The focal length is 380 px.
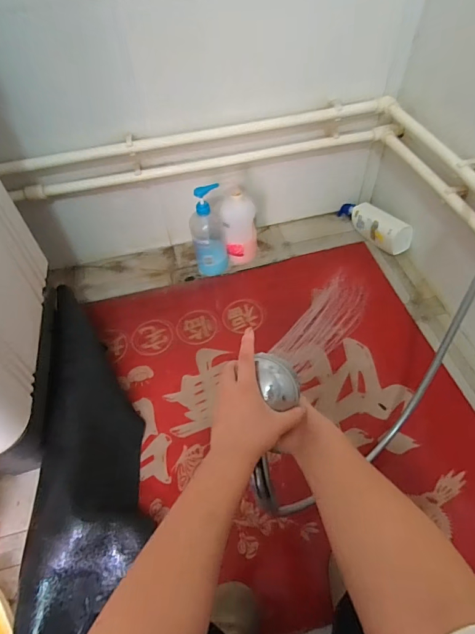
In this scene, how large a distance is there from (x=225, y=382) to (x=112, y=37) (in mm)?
785

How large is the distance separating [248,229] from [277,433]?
768mm

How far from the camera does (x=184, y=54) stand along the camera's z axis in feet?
2.84

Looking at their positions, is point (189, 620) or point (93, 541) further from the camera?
point (93, 541)

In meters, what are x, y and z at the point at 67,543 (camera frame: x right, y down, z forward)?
(-0.287, 0.382, 0.647)

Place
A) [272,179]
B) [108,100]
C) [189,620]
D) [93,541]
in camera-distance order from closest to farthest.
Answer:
[189,620]
[93,541]
[108,100]
[272,179]

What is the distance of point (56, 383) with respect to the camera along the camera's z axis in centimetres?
81.8

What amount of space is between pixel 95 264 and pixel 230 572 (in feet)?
3.03

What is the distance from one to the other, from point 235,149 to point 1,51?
1.762ft

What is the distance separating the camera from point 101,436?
0.79m

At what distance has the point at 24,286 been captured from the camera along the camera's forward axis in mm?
751

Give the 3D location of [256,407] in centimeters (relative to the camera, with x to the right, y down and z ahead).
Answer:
(1.9, 9.4, 39.8)

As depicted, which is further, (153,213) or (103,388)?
(153,213)

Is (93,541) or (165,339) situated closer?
(93,541)

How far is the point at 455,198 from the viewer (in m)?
0.82

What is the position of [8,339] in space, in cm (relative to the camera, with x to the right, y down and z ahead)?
(-38.7, 3.8, 64.8)

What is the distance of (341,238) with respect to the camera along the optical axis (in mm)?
1183

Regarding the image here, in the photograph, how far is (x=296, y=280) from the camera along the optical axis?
1119 mm

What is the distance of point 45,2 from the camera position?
73.0cm

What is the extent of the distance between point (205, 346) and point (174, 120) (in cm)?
55.4

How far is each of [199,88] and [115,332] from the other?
0.63 metres

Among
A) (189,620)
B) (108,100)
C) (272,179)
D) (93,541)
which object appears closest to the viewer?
(189,620)

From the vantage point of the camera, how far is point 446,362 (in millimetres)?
920
